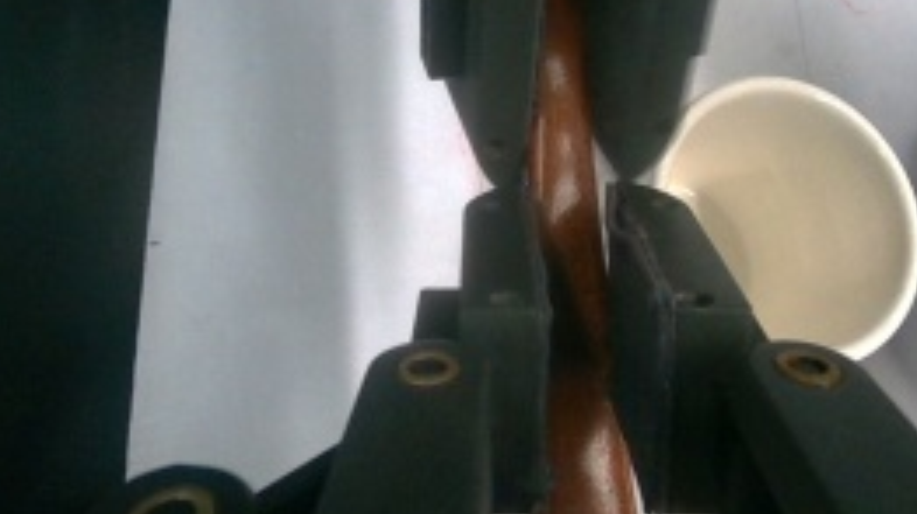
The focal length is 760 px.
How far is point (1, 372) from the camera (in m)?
0.250
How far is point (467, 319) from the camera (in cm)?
7.4
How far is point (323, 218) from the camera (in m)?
0.207
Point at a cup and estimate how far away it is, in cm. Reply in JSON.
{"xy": [785, 173], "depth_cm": 19.0}
